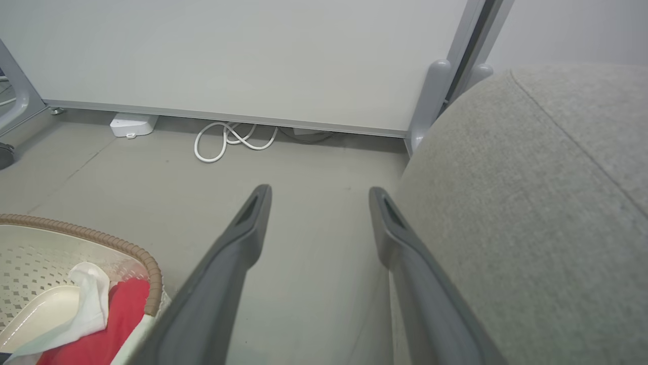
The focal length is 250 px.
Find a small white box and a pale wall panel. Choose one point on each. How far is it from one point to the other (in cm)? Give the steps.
Small white box: at (131, 123), depth ≈ 61.1 cm
Pale wall panel: at (228, 56), depth ≈ 48.1 cm
Difference in the image plane ≈ 31.4 cm
Depth difference = 61.1 - 48.1 = 13.0 cm
Total distance = √(difference in the image plane² + depth difference²) = √(31.4² + 13.0²) = 34.0 cm
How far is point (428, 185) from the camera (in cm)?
21.2
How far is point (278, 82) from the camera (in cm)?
51.1
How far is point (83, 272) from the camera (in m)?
0.29
